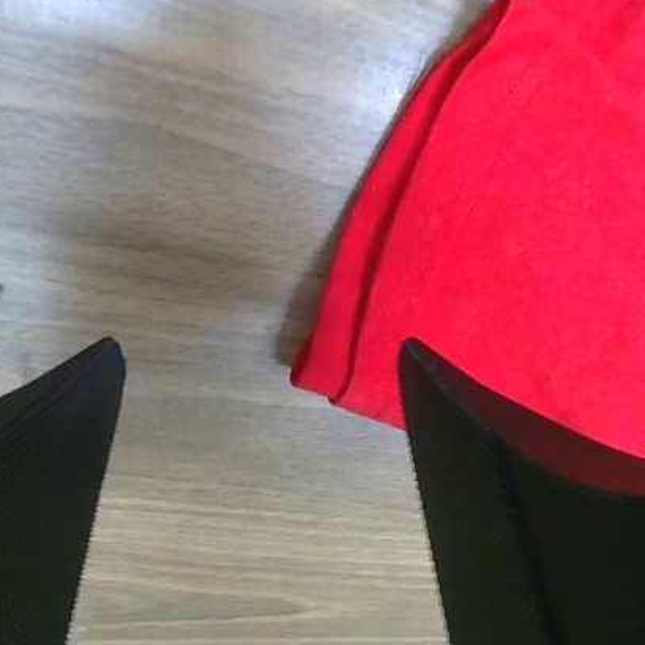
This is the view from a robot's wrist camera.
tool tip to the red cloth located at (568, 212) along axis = 5.3 cm.
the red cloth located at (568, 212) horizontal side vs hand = Right.
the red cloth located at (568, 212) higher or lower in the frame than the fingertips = Higher.
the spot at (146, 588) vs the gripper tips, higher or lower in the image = Lower.
